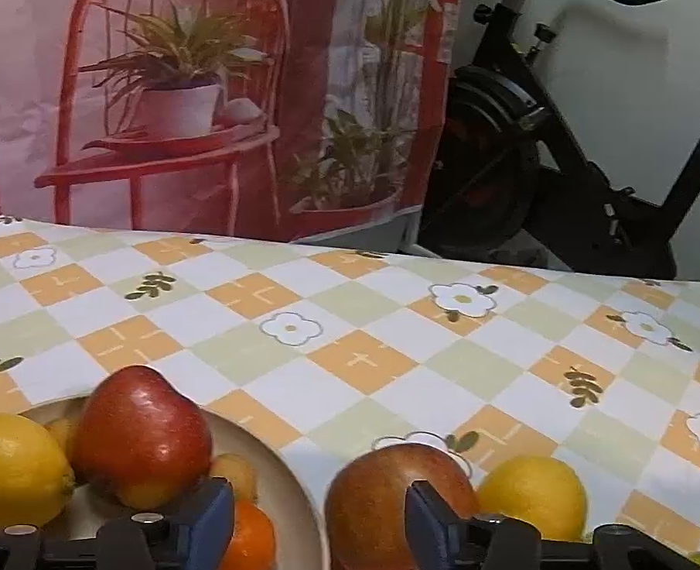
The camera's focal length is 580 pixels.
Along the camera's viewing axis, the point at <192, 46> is 82.1 cm out.
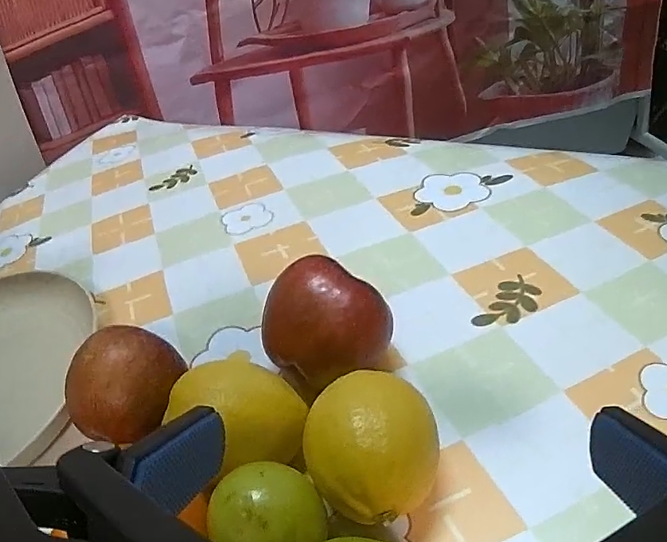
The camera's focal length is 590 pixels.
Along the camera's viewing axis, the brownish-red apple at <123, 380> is 25.8 cm out.
